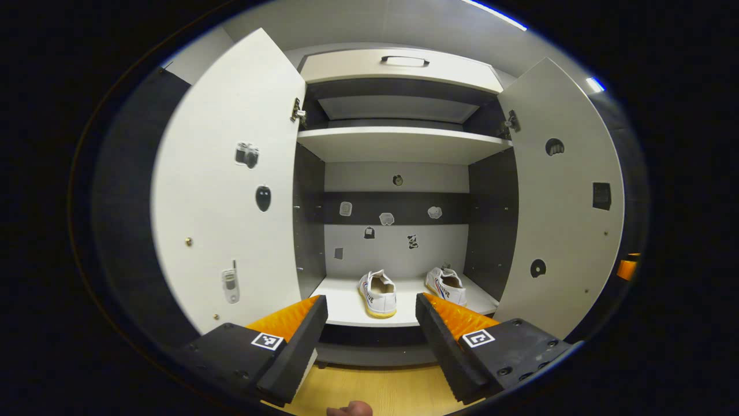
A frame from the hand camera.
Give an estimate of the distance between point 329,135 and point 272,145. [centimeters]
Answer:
about 15.3 centimeters
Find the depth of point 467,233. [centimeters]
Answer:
about 58.2 centimeters
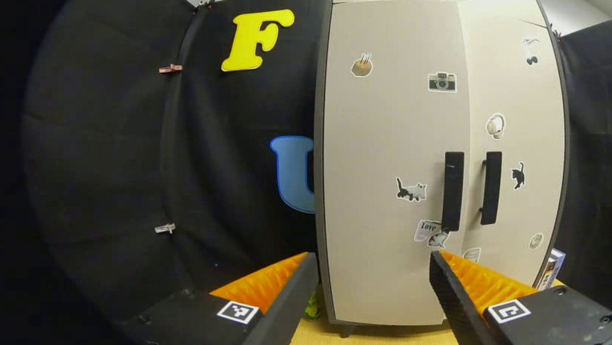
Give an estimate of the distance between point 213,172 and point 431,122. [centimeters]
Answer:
about 83.0 centimeters
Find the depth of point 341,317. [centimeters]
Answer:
about 48.8 centimeters
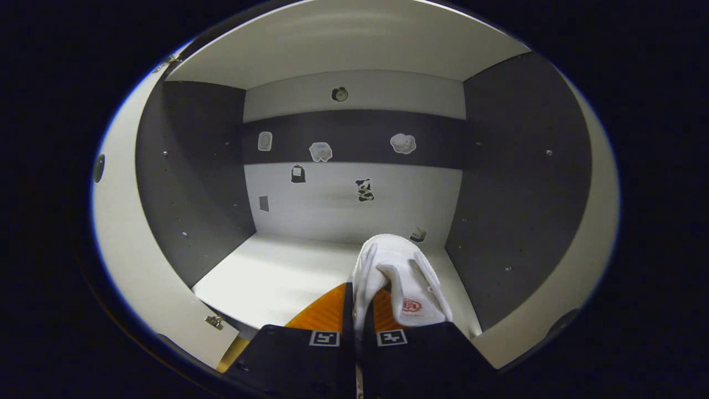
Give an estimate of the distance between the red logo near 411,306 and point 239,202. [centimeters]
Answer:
about 43.2 centimeters
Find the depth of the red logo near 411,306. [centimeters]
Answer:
about 9.3 centimeters
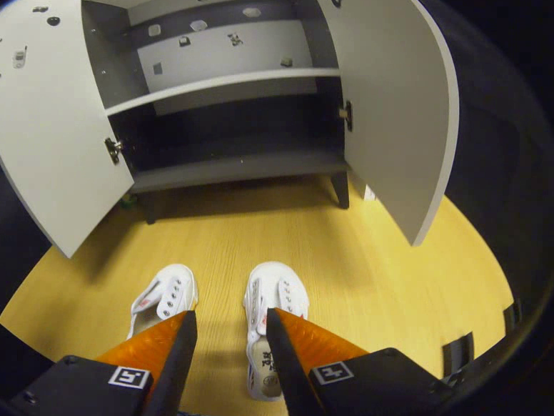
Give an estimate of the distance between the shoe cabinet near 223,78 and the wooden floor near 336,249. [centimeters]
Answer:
about 39.7 centimeters
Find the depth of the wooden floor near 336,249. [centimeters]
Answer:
about 41.2 centimeters
